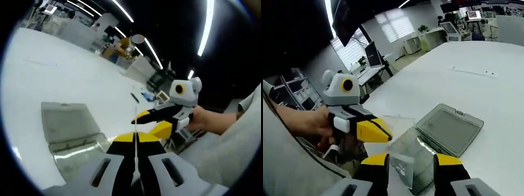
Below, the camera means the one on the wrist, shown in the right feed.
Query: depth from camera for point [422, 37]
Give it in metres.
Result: 3.571 metres.
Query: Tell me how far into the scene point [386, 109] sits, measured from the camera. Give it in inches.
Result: 21.5 inches.
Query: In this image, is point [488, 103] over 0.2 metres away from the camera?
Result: Yes.
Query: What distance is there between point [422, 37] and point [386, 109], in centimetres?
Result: 401.0 centimetres.
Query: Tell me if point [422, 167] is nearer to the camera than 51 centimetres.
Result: Yes.
